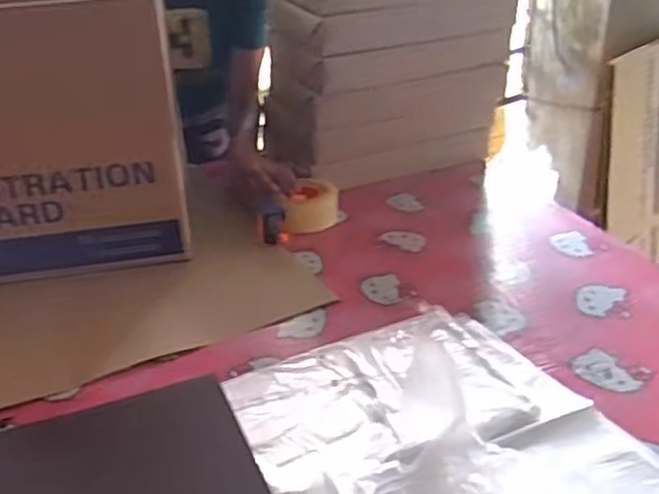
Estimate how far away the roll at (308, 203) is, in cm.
120.7
